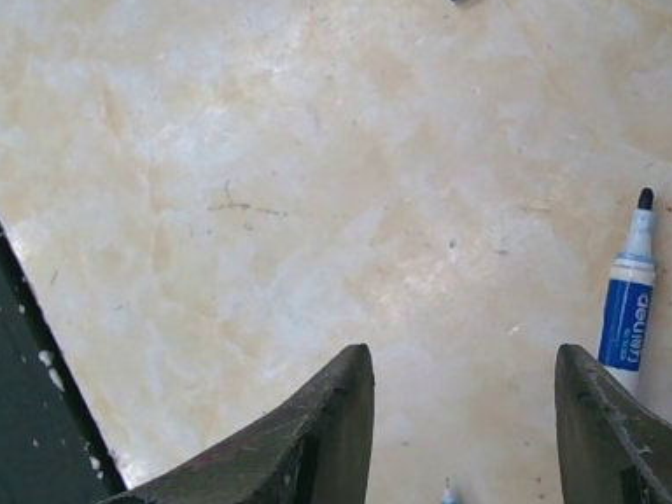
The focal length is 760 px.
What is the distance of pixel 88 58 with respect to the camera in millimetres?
324

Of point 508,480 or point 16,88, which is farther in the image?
point 16,88

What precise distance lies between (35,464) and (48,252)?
8.3 centimetres

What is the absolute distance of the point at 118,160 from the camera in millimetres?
317

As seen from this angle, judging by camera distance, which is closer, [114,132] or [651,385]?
[651,385]

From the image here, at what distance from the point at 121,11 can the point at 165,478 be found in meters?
0.266

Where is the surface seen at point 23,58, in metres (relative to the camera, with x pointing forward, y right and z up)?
(0.336, -0.123, 0.078)

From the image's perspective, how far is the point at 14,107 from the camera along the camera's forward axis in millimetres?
336

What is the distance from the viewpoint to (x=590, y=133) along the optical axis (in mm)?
247

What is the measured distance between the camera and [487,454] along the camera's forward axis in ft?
0.837

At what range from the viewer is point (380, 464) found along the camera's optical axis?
0.884ft

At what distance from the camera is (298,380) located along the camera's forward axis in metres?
0.283

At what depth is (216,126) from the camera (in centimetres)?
30.1

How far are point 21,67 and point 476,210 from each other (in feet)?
0.652

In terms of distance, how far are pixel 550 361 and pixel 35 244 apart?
0.686ft

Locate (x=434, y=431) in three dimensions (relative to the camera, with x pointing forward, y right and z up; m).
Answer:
(0.263, 0.035, -0.063)

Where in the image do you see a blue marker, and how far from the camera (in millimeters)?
[632,296], 226 millimeters

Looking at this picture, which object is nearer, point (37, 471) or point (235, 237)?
point (235, 237)
